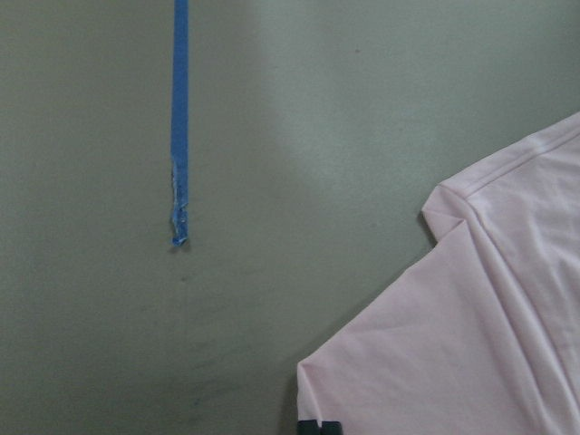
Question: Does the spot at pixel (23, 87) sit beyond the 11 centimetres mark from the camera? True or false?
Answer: True

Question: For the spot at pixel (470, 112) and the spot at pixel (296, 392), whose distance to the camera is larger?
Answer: The spot at pixel (470, 112)

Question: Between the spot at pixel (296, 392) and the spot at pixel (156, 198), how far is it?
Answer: 12.4 centimetres

